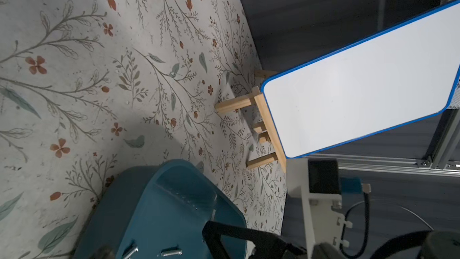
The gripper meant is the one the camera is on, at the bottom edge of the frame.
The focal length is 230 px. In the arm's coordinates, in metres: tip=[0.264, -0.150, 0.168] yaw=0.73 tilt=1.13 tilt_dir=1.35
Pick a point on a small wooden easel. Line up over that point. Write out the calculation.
Small wooden easel: pixel (254, 99)
Going straight down, the gripper lands at: (35, 208)
Offset right in the image ≈ 0.255 m
Offset up in the image ≈ 0.113 m
Image right, in the arm's axes = (cos(yaw), sin(yaw)) = (cos(0.73), sin(0.73)) = (0.745, 0.667)
Image up, in the arm's axes = (-sin(yaw), cos(yaw)) = (-0.667, 0.745)
Move = offset right * image right + offset up * image up = 0.255 * (0.745, 0.667) + 0.113 * (-0.667, 0.745) = (0.115, 0.254) m
New position = tip + move = (0.264, -0.150) + (0.115, 0.254) = (0.379, 0.104) m
Distance to move = sqrt(0.115^2 + 0.254^2) = 0.279 m
Lined up before the move (within 0.02 m)? 0.279 >= 0.02, so no
